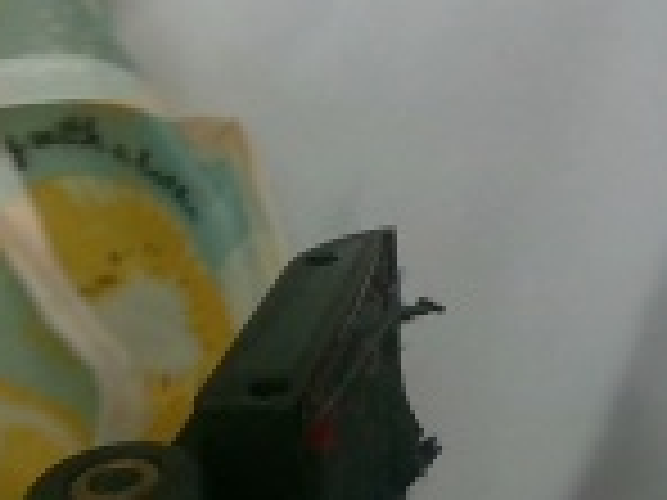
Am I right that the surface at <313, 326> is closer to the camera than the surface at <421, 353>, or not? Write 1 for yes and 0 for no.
1

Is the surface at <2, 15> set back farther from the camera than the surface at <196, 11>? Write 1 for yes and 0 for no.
0

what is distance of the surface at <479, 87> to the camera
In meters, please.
0.169

